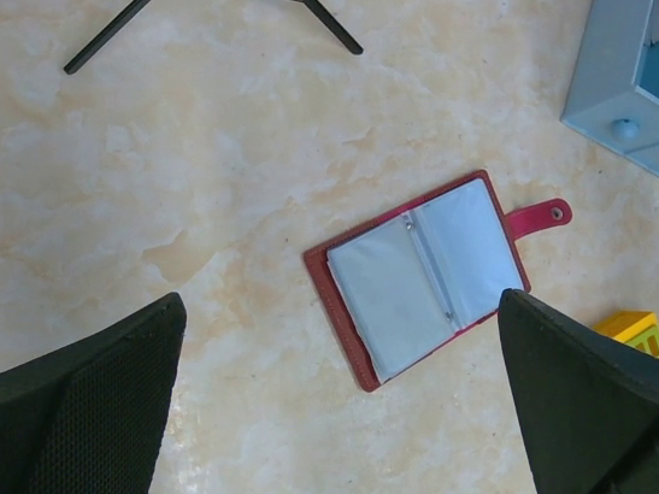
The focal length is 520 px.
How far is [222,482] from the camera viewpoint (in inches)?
12.67

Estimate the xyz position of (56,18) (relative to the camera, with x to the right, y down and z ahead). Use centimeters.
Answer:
(-15.9, -13.3, 30.3)

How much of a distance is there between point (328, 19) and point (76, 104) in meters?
0.164

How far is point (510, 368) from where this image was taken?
0.456ft

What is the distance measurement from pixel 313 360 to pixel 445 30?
0.873ft

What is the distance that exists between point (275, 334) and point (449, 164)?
0.592 feet

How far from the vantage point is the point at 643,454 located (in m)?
0.077

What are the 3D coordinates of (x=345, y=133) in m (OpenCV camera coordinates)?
(0.011, -0.079, 0.362)

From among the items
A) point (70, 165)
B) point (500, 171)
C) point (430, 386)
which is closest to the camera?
point (70, 165)

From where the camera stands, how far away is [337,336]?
1.155 feet

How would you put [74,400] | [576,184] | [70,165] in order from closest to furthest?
[74,400], [70,165], [576,184]

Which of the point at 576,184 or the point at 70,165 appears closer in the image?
the point at 70,165

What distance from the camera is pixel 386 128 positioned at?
373mm

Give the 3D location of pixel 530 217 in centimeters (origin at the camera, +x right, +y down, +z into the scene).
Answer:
(15.7, -2.3, 40.1)

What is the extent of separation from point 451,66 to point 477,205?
110 mm

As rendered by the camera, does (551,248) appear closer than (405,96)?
No

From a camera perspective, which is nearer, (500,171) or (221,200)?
(221,200)

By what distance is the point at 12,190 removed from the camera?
29.1cm

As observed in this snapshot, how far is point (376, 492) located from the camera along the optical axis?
0.356m

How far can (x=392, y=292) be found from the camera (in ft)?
1.172

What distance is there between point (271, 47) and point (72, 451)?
0.308 m

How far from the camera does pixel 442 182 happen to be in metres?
0.387

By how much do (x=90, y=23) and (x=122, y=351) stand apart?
0.274 m
